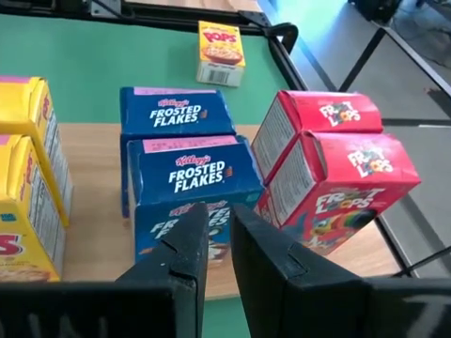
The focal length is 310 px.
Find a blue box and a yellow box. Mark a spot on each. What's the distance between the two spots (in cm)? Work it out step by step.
Blue box: at (190, 170), depth ≈ 16.1 cm
Yellow box: at (221, 69), depth ≈ 46.8 cm
Gap across the image ≈ 15.6 cm
Depth gap = 46.8 − 16.1 = 30.7 cm
Distance = √(gap across the image² + depth gap²) = √(15.6² + 30.7²) = 34.4 cm
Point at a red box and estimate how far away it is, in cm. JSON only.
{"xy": [303, 111], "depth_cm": 20.9}
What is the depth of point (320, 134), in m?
0.20
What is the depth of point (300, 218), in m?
0.21
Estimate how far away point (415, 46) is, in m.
2.52
